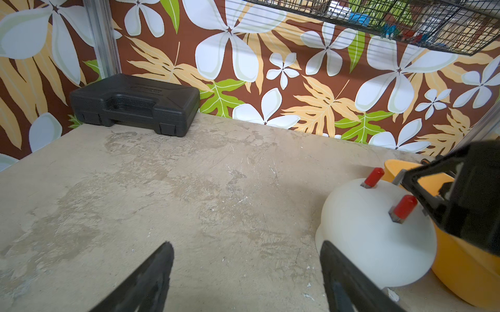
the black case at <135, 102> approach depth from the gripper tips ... 329 millimetres
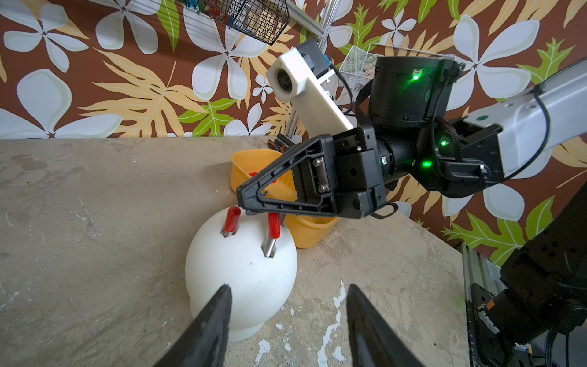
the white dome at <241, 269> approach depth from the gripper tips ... 61 millimetres
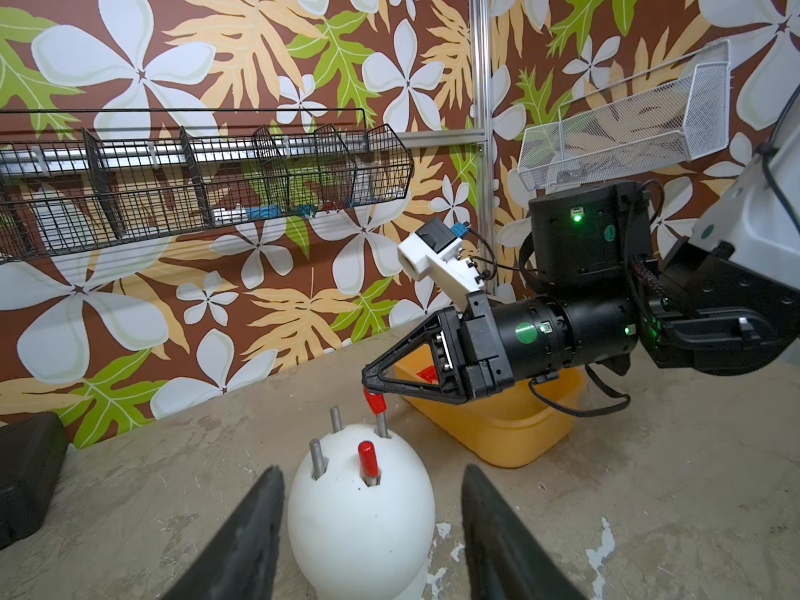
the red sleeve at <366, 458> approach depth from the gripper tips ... 95 millimetres
